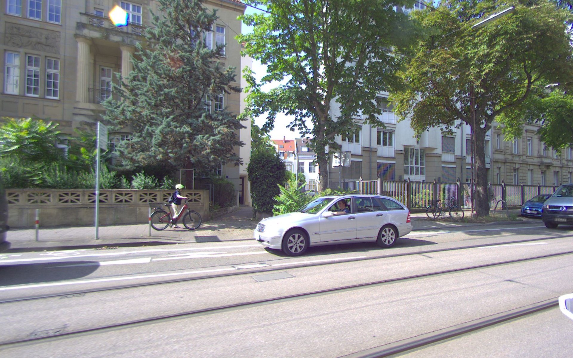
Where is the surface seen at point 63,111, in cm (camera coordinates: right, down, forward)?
(-1252, -370, 1631)

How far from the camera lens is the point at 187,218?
11392mm

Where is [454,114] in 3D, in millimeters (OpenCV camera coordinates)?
(9574, -3723, 17020)

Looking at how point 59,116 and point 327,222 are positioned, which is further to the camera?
point 59,116

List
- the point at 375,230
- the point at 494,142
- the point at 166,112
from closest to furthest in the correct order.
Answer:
the point at 375,230
the point at 166,112
the point at 494,142

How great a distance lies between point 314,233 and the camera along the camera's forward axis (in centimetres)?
720

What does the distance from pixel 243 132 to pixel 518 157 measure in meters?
32.7

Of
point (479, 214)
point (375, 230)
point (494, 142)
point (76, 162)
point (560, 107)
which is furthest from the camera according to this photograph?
point (494, 142)

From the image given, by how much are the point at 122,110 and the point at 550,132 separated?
93.5ft

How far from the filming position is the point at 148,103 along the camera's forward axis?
12.0 meters

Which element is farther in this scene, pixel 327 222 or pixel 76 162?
pixel 76 162

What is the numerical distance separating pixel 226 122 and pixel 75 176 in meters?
6.51

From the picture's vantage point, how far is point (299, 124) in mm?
14499

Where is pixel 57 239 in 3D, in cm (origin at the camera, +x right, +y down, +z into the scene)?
(-693, 168, 881)

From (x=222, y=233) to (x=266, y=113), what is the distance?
5.60 metres

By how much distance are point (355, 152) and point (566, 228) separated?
15.2 m

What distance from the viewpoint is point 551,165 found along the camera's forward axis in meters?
38.6

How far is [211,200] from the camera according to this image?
17.8m

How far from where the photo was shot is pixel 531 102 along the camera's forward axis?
2334 centimetres

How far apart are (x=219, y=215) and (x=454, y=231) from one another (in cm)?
1087

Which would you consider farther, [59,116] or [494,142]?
[494,142]

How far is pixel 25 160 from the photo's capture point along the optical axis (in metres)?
12.1

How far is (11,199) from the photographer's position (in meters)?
5.98
